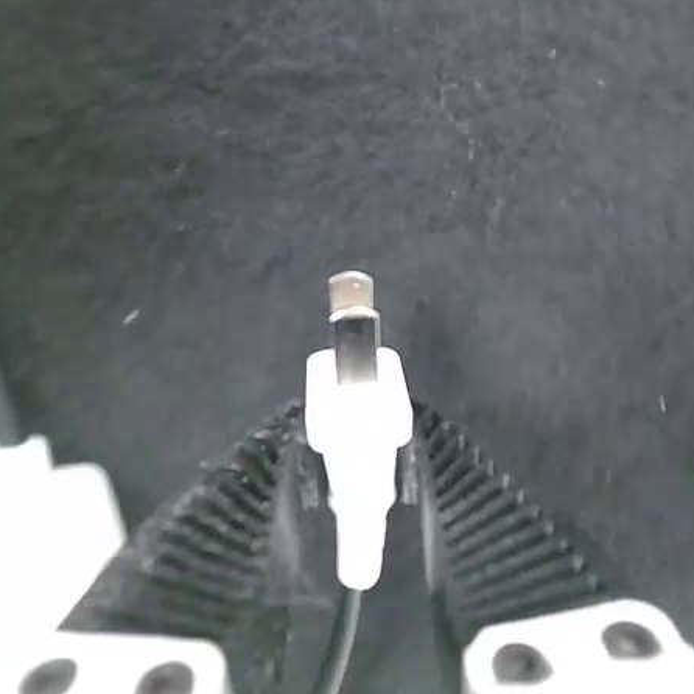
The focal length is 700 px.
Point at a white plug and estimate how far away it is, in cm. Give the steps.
Location: (358, 403)
Edge pixels: (358, 273), (358, 588)
Size in pixels = 588 - 273 = 315 px
Actual size: about 5.4 cm
Distance from the camera = focal length * actual size / size in pixels = 700 * 5.4 / 315 = 12.0 cm
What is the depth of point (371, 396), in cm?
11.4
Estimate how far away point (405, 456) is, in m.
0.118
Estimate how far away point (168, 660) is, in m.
0.071
